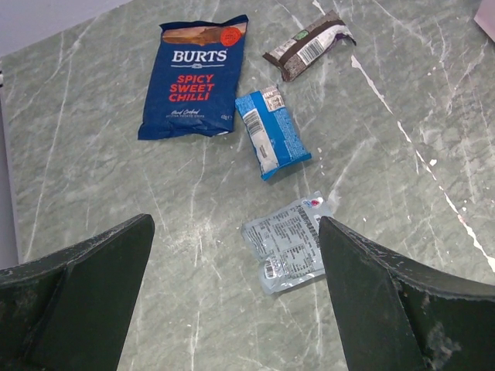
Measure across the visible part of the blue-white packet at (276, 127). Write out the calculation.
True span ≈ 5.4 cm
Edges: (251, 139), (291, 120)
Span in pixels = √((291 - 251)² + (139 - 120)²) = 44 px
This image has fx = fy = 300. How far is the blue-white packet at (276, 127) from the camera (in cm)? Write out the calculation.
Depth = focal length × true span / span in pixels = 300 × 5.4 / 44 = 36.8 cm
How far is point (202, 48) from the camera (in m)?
0.43
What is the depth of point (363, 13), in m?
0.42
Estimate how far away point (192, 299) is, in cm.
33.9
